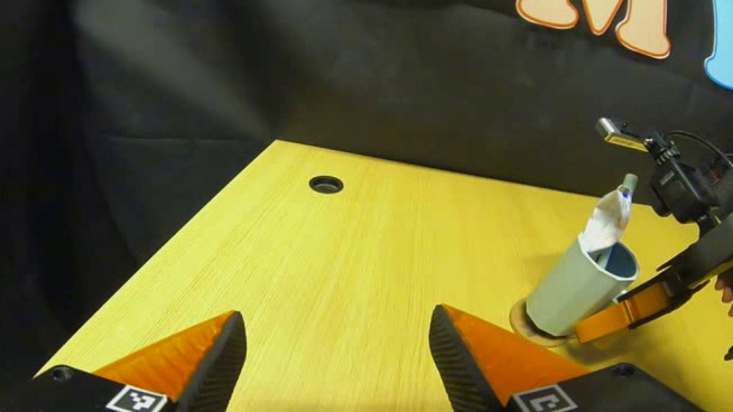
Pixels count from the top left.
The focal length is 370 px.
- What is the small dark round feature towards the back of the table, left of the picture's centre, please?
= A black-rimmed round hole
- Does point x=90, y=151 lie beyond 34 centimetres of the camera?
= Yes
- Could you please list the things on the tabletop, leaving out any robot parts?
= Grey-blue cup, white tube, round brownish coaster
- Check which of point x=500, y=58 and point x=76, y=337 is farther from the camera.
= point x=500, y=58
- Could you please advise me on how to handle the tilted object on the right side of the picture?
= Grip it firmly around its sides and keep it from tipping further, so its contents don't fall out.
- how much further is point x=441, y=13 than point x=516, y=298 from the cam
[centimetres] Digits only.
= 8.7
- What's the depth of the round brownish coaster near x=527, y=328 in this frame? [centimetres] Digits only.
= 32.5
